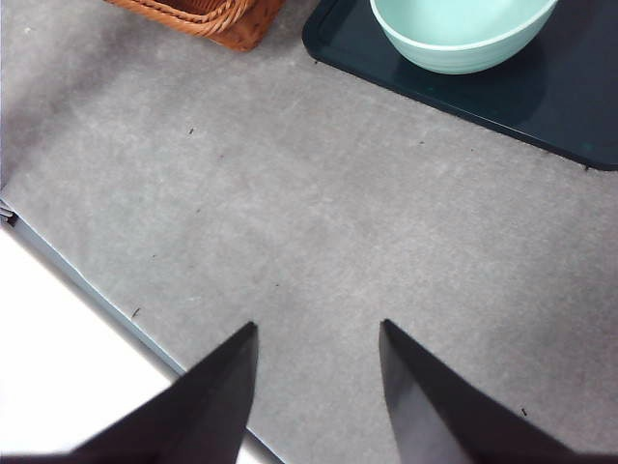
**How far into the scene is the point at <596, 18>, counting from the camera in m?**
0.294 metres

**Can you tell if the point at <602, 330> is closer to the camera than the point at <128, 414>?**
No

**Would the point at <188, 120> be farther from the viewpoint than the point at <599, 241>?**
Yes

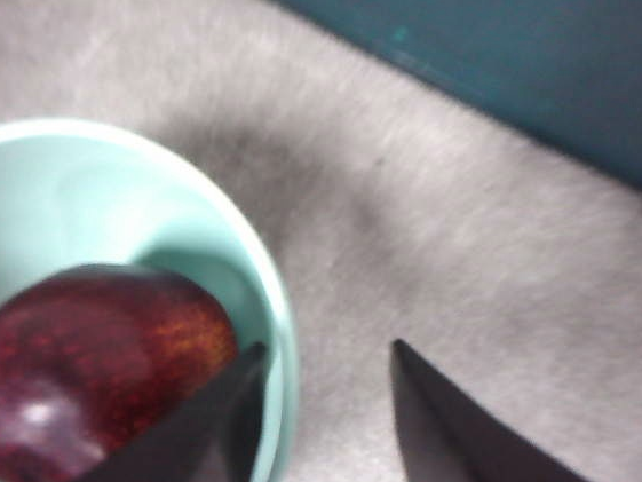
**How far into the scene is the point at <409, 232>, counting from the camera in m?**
0.160 metres

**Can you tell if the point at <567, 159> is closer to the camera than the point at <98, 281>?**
No

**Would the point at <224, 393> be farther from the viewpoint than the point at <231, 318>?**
No

